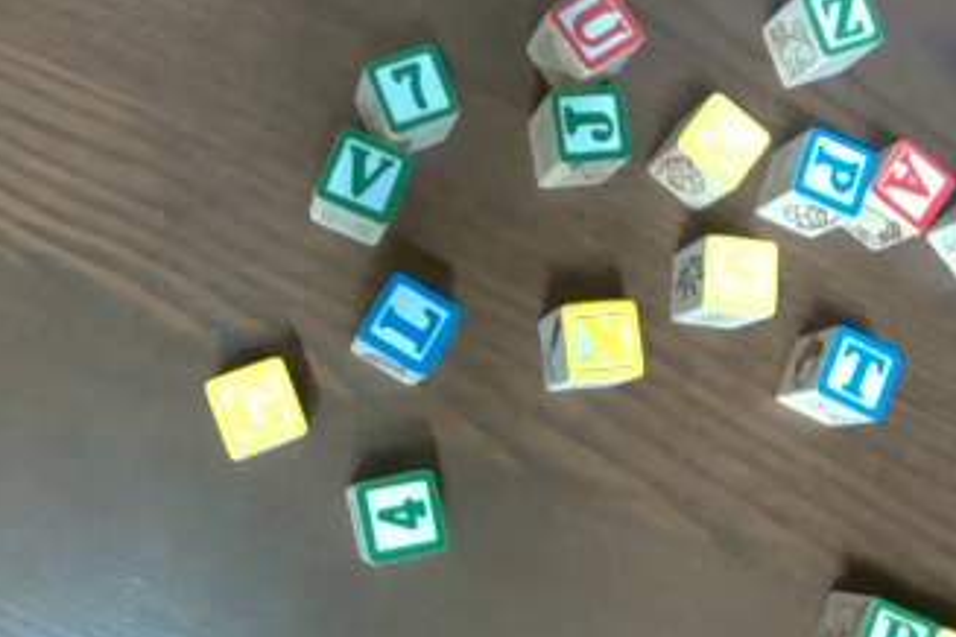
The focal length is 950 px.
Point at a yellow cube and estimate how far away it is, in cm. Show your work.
Position in the image: (255, 407)
Opposite edges: (217, 423), (296, 393)
Apparent size = sqrt((296 - 217)**2 + (423 - 393)**2) = 85 px
Physical size ~ 3.1 cm
Distance = focal length * physical size / apparent size = 950 * 3.1 / 85 = 34.6 cm
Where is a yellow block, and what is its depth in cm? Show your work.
Position in the image: (723, 135)
Opposite edges: (693, 116), (754, 162)
Apparent size = sqrt((754 - 693)**2 + (162 - 116)**2) = 76 px
Physical size ~ 3.0 cm
Distance = focal length * physical size / apparent size = 950 * 3.0 / 76 = 37.5 cm
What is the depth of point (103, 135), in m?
0.378
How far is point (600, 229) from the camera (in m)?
0.399
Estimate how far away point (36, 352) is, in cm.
36.8
